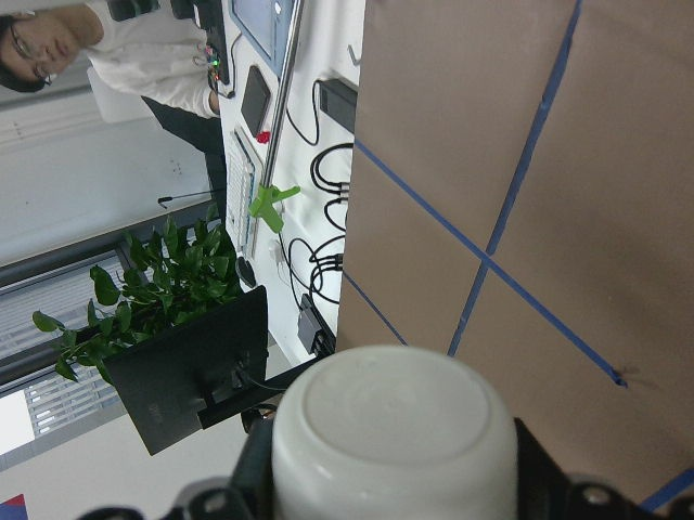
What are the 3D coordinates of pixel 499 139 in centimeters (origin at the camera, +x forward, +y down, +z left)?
(43.3, -10.2, -12.6)

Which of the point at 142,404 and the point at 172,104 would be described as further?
the point at 172,104

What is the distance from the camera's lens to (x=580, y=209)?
1.279 ft

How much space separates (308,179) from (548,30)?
63.8cm

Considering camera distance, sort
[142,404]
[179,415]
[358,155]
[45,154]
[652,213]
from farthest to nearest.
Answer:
1. [45,154]
2. [179,415]
3. [142,404]
4. [358,155]
5. [652,213]

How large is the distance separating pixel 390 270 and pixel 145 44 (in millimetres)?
1108

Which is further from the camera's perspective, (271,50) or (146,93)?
(146,93)

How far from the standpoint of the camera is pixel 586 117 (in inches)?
14.12

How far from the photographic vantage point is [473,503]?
0.102 metres

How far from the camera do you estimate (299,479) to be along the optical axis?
0.351 ft

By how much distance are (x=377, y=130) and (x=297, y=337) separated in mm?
878

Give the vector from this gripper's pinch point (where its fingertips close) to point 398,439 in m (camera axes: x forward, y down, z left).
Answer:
(-0.050, -0.020, 0.001)

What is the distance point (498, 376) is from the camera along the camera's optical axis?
557mm

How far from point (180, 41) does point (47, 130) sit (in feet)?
6.987

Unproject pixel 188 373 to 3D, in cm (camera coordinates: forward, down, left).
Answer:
(101.1, 23.4, 33.2)

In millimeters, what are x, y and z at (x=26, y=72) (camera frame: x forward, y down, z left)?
(1299, -483, 851)

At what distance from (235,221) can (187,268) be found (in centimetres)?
156.5

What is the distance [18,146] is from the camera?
9.803 feet

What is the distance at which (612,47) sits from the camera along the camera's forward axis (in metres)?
0.325

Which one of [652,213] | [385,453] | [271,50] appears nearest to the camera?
[385,453]

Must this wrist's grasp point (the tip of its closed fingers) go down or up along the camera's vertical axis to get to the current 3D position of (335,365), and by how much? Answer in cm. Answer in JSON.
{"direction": "up", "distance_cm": 3.1}

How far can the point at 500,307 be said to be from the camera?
0.511 meters

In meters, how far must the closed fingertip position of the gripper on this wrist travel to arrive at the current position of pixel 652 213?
0.281

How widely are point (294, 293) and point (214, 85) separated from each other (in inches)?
20.76

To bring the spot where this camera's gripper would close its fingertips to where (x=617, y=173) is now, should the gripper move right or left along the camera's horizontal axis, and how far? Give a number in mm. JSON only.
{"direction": "right", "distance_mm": 176}

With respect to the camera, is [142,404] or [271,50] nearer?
[271,50]

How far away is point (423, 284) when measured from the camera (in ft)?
2.032
